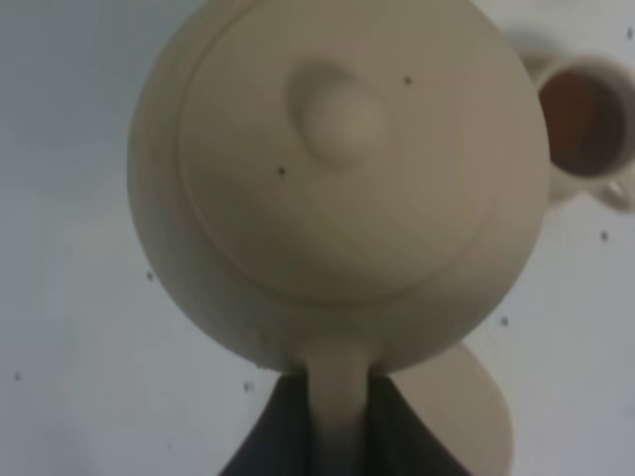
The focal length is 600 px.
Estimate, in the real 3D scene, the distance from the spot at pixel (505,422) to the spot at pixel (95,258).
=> roughly 210mm
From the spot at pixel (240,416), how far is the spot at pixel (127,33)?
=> roughly 181mm
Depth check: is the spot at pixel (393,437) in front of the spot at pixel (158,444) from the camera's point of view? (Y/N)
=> Y
